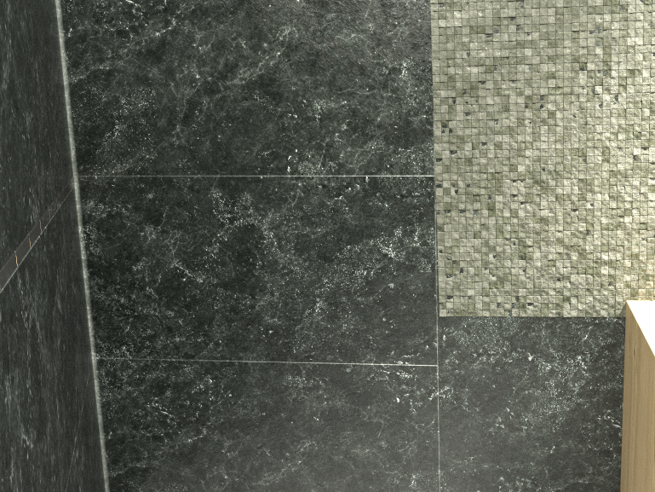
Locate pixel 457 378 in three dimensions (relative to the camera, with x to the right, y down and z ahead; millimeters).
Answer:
(374, 380, 2129)

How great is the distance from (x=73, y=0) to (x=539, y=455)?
6.01 feet

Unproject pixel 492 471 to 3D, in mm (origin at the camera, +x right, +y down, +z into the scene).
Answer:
(483, 663, 2168)

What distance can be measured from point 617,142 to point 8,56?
1.40 meters

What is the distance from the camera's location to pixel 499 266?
202cm

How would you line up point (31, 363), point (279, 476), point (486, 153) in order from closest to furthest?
point (31, 363) → point (486, 153) → point (279, 476)

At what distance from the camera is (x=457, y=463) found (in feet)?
7.18

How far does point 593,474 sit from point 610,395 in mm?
248

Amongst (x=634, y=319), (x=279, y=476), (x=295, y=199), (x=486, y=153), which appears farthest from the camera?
(x=279, y=476)

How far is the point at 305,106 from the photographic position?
6.76 ft

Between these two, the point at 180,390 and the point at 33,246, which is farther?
the point at 180,390

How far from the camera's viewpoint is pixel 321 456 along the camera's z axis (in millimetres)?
2286

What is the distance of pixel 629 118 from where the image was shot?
1853 mm

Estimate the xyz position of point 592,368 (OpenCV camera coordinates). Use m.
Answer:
(0.74, 0.35, 2.03)

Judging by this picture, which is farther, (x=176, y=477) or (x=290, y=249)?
(x=176, y=477)

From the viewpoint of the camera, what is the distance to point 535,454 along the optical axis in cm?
212

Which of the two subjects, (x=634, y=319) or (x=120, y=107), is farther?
(x=120, y=107)

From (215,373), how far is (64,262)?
2.00 ft

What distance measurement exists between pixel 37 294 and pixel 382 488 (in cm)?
123

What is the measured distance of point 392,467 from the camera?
2241mm

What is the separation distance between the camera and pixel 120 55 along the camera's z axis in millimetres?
2156

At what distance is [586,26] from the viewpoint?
6.01 feet

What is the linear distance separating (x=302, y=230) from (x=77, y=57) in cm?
79
